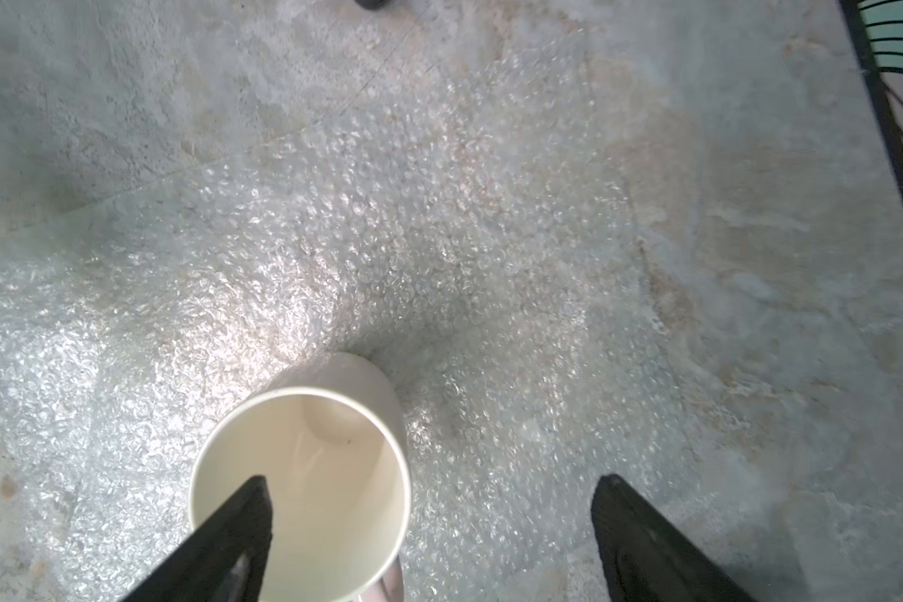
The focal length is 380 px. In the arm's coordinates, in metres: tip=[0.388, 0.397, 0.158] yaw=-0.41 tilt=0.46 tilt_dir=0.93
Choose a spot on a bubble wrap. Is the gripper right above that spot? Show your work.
Bubble wrap: pixel (420, 235)
Where the gripper would land: (399, 363)
Error right in the image ≈ 0.012 m
Error up in the image ≈ 0.077 m
Image right, in the arm's axes = (cos(yaw), sin(yaw)) = (cos(-0.41), sin(-0.41)) = (0.917, -0.399)
Image up, in the arm's axes = (-sin(yaw), cos(yaw)) = (0.399, 0.917)
Move = error right * image right + error up * image up = 0.012 * (0.917, -0.399) + 0.077 * (0.399, 0.917) = (0.042, 0.066) m
Target = tip + move = (0.388, 0.397) + (0.042, 0.066) = (0.430, 0.463) m
Length of the move = sqrt(0.042^2 + 0.066^2) = 0.078 m
Lined up (within 0.02 m)? 0.078 >= 0.02, so no
